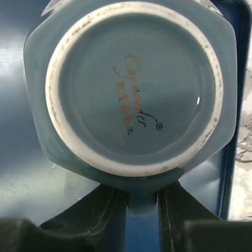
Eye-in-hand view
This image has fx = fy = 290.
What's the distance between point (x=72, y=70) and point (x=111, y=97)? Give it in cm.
Roughly 1.4 centimeters.
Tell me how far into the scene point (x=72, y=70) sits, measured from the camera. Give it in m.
Roughly 0.086 meters.
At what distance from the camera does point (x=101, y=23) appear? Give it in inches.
Roughly 3.2 inches.
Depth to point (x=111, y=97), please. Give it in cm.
Roughly 8.9 centimeters.
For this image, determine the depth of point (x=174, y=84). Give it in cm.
Roughly 8.7 centimeters.
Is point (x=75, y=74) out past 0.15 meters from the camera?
Nope.
